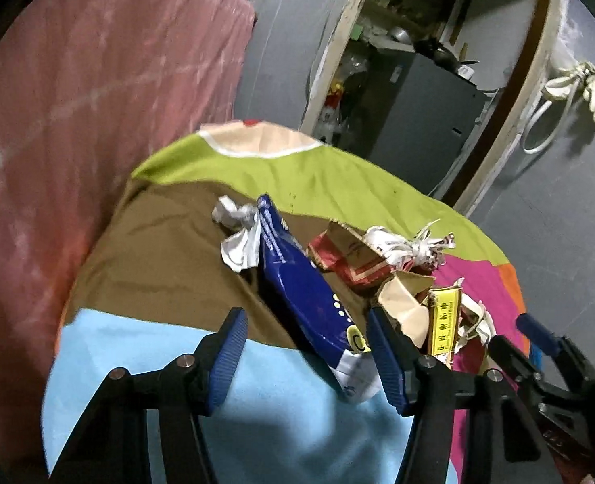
- how far is it the point at x=454, y=261 to the point at x=443, y=185
Use mm. Answer in JSON.
- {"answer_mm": 1100}
- The point at x=292, y=454 vs the point at x=356, y=67, which is nearer the lens? Answer in JSON.
- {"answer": "point at x=292, y=454"}
- In this image, is the point at x=454, y=261 over 380mm away from the camera? Answer in JSON.
- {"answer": false}
